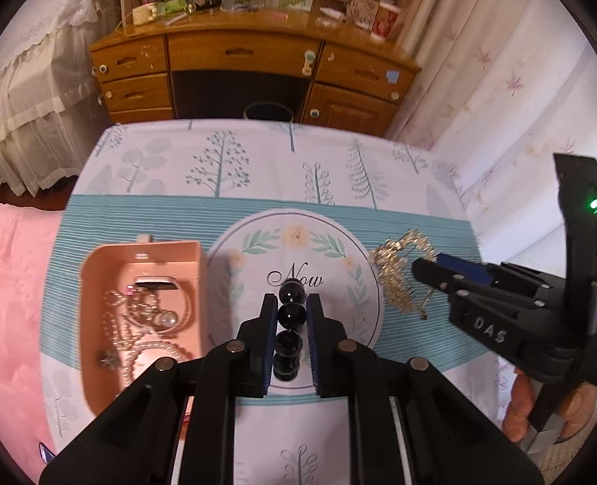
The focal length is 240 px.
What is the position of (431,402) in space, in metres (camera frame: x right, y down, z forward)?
(0.039, 0.046, 0.049)

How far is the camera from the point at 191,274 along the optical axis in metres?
0.245

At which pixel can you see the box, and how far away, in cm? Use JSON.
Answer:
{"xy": [107, 333], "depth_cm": 18.7}

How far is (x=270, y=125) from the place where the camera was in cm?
38.5

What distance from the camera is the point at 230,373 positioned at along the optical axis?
6.8cm

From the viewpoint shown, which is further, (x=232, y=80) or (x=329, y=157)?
(x=232, y=80)

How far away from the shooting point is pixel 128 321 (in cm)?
20.3

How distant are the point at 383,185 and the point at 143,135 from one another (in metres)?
0.435

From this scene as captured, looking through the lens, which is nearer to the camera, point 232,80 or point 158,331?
point 158,331

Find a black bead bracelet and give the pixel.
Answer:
(290, 315)

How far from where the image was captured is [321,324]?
0.317 feet

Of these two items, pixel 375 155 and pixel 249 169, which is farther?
pixel 375 155

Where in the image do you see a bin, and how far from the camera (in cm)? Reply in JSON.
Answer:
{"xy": [268, 110], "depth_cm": 84.8}

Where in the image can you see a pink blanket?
(14, 283)

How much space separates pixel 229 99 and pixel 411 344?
37.94 inches

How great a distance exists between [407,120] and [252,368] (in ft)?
3.497

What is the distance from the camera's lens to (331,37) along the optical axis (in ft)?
1.918

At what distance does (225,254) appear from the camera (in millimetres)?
268

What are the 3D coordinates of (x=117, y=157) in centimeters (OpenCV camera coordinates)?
(-30.5, -14.4, 29.5)

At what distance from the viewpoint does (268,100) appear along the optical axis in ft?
2.652

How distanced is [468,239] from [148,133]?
2.078 ft

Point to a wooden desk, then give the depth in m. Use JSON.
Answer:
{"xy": [253, 67], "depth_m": 0.669}
